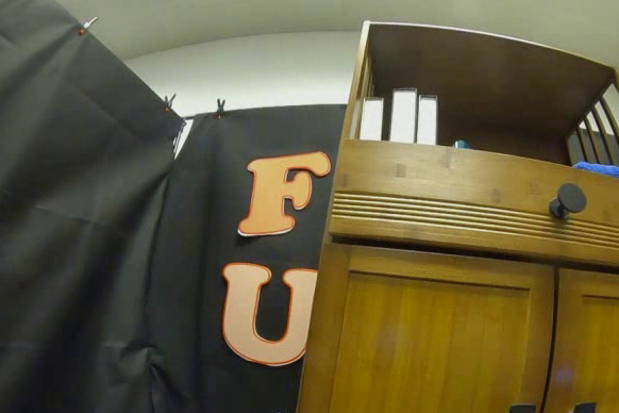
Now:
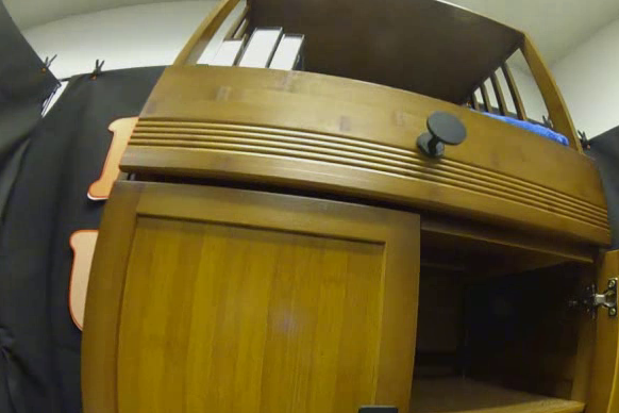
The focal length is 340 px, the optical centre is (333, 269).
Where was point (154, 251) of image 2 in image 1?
[365, 299]
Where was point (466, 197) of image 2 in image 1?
[587, 250]
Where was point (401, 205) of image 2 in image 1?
[541, 260]
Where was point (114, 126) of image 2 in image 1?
[253, 166]
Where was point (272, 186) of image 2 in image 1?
[449, 249]
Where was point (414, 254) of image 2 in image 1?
[550, 297]
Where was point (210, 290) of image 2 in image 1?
[408, 327]
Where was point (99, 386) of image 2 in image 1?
[313, 400]
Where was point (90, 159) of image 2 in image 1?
[235, 197]
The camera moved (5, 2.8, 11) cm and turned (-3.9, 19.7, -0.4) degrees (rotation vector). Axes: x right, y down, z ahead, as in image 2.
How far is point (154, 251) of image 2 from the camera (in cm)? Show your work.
Same point in image 1: (365, 299)
Lens distortion: too large to triangulate
Depth ≈ 24.1 cm
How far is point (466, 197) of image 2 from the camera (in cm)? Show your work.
Same point in image 1: (587, 250)
Lens distortion: too large to triangulate
Depth ≈ 29.6 cm
